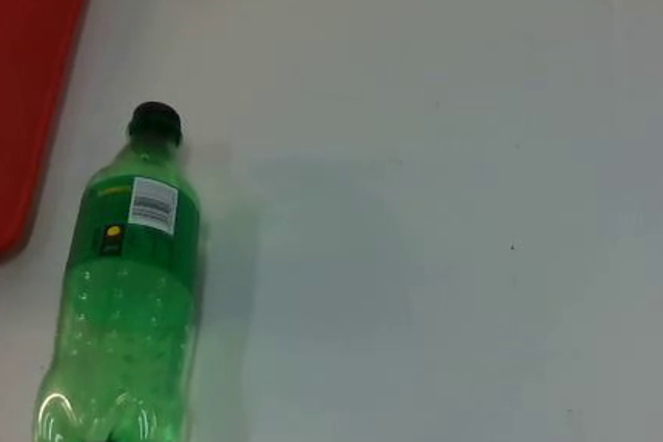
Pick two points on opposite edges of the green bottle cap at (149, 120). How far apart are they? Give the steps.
True span: about 2.7 cm
Opposite edges: (133, 117), (180, 126)
Apparent span = sqrt((180 - 133)^2 + (126 - 117)^2) = 48 px
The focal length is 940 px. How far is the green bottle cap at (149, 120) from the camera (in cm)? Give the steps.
Depth = focal length * true span / apparent span = 940 * 2.7 / 48 = 52.9 cm
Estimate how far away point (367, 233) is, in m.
0.545
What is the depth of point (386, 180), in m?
0.573
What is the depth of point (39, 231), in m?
0.556
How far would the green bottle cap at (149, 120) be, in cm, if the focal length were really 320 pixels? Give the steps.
Depth = focal length * true span / apparent span = 320 * 2.7 / 48 = 18.0 cm
